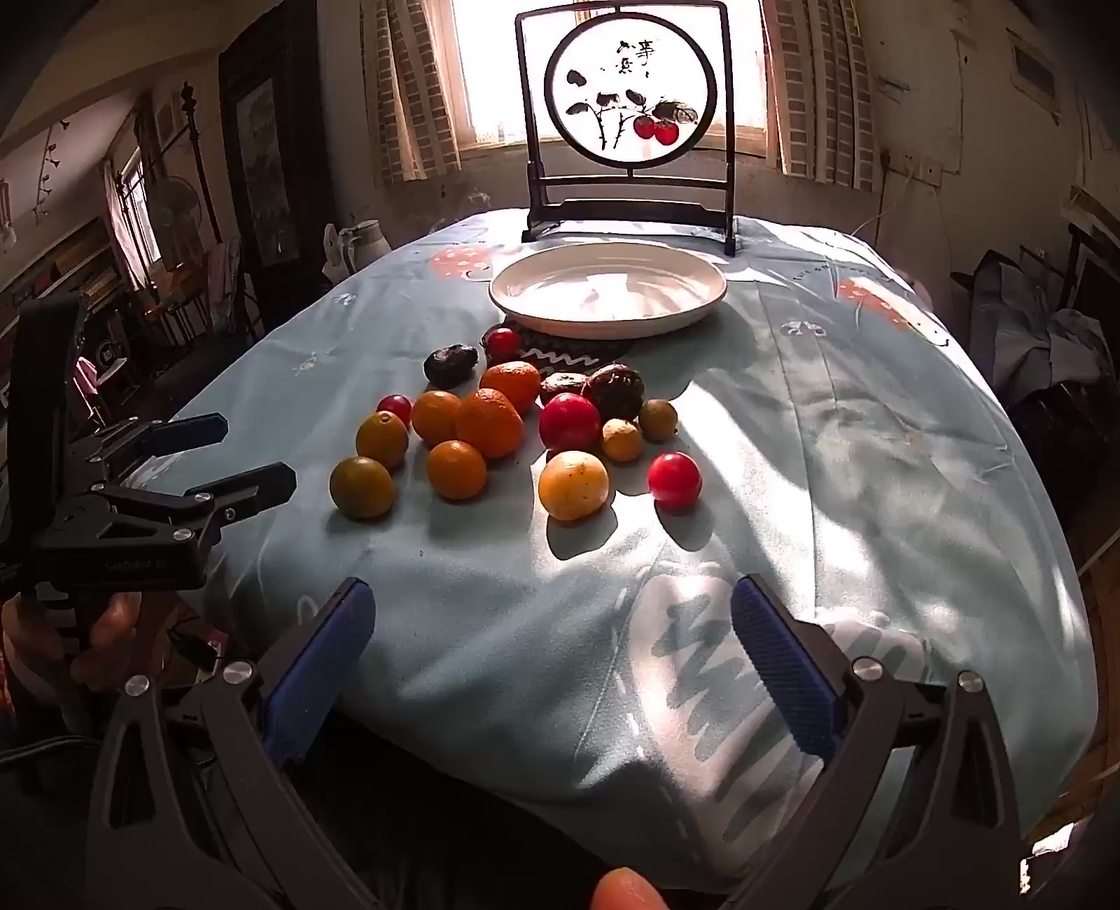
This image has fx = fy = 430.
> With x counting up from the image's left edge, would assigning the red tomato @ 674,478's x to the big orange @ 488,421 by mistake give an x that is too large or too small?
too large
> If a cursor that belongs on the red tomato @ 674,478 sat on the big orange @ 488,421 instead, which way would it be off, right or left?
left
